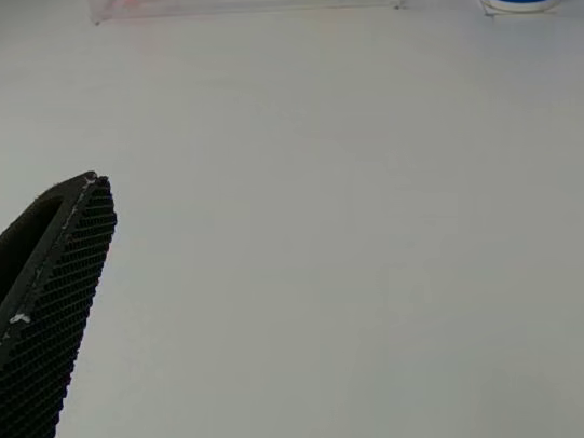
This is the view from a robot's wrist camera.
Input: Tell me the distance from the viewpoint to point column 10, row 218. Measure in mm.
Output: 360 mm
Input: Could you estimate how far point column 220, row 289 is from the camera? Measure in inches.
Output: 12.2 in
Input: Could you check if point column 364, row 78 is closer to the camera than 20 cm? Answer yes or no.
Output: No
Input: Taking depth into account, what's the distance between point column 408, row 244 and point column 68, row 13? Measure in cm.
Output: 37.4 cm
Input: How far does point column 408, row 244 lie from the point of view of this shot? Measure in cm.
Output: 32.4 cm
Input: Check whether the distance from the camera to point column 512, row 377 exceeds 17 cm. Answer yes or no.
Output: Yes
